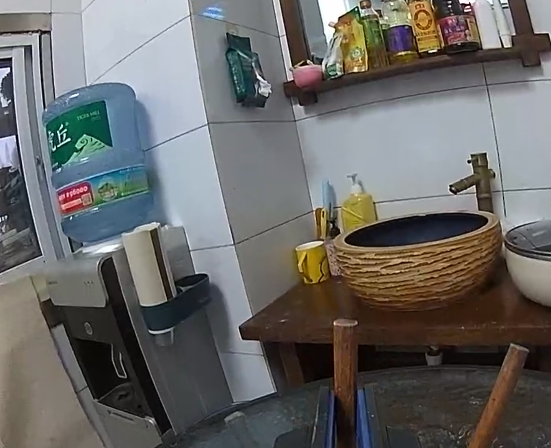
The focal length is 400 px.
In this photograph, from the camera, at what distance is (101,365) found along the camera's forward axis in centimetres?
100.7

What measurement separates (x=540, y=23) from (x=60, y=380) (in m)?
1.648

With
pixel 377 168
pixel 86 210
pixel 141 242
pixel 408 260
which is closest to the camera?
pixel 408 260

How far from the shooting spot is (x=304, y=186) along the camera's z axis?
1.254 metres

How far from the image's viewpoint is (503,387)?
109 mm

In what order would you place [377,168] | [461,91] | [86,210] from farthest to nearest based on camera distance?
1. [377,168]
2. [461,91]
3. [86,210]

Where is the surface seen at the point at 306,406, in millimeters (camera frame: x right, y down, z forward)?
(39, 260, 530)

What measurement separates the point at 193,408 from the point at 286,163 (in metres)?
0.743

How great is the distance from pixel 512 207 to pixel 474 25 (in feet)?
1.642

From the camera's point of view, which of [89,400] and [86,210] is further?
[89,400]

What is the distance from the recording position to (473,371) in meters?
0.499

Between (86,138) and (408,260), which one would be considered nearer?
(408,260)

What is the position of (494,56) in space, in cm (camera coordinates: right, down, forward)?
(52.5, -45.3, 84.9)

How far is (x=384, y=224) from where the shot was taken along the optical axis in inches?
40.16

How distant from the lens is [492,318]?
63.9 centimetres

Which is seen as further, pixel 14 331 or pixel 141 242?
pixel 14 331

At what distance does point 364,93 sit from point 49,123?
0.864 m

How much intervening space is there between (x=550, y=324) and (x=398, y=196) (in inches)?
24.88

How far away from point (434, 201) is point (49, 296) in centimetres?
112.1

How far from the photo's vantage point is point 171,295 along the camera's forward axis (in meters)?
0.862

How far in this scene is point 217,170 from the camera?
3.116ft

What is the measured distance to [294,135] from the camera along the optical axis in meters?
1.239

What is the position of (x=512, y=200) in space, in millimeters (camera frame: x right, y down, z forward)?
(631, -85, 946)
